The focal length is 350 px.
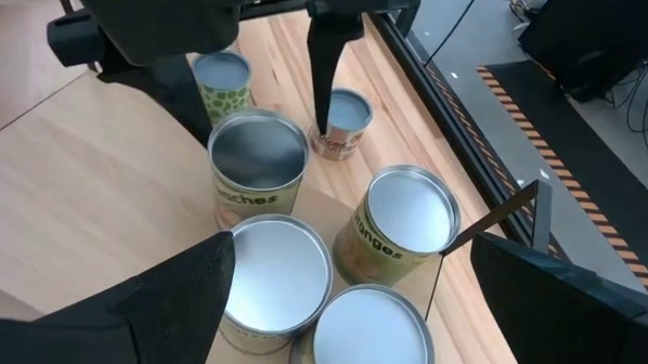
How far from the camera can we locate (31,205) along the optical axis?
0.280m

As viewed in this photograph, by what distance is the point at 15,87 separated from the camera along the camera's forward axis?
383mm

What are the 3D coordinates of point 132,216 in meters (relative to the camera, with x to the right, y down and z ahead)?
(-0.161, 0.029, 0.293)

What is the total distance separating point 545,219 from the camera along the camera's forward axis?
20.9 cm

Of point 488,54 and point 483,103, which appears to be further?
point 488,54

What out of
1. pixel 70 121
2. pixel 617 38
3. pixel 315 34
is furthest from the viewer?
pixel 617 38

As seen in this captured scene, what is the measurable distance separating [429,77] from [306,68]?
0.605 ft

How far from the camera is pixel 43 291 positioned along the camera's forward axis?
0.821 feet

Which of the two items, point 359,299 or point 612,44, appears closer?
point 359,299

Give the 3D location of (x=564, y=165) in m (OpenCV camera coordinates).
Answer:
(1.224, -0.086, 1.755)

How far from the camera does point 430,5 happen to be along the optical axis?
89.82 inches

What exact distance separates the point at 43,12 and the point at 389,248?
52.9 cm

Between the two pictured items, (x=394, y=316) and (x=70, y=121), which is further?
(x=70, y=121)

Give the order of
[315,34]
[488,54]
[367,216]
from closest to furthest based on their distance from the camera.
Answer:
[315,34] < [367,216] < [488,54]

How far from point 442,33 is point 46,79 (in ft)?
7.170

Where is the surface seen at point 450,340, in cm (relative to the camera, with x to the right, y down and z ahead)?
(12.4, 15.6, 33.9)

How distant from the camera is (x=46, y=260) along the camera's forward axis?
0.858ft

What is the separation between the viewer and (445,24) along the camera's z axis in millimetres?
2201

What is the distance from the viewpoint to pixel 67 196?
0.289 metres

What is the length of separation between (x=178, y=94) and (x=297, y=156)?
8.4 cm

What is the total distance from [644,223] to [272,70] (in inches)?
80.59

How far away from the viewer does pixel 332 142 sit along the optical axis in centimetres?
40.0

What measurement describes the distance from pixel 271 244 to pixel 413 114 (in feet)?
1.178
